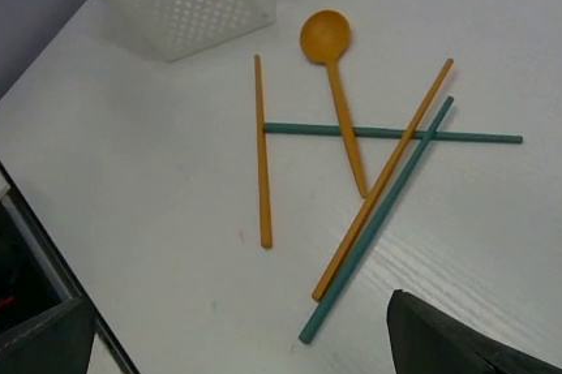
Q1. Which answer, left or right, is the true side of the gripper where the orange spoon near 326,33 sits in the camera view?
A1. Right.

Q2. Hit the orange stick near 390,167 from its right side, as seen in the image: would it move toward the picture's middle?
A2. Yes.

